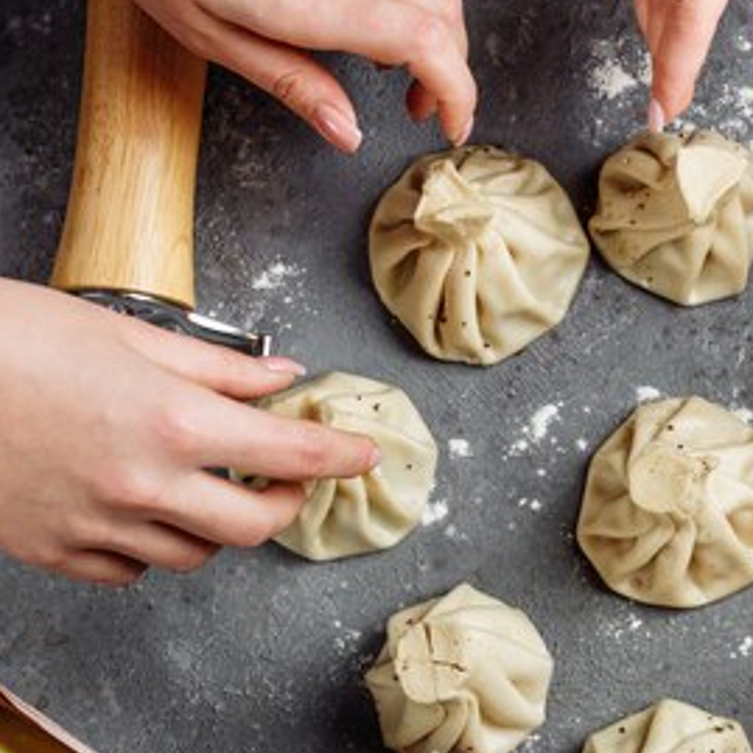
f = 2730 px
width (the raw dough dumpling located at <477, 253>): 7.6 cm.
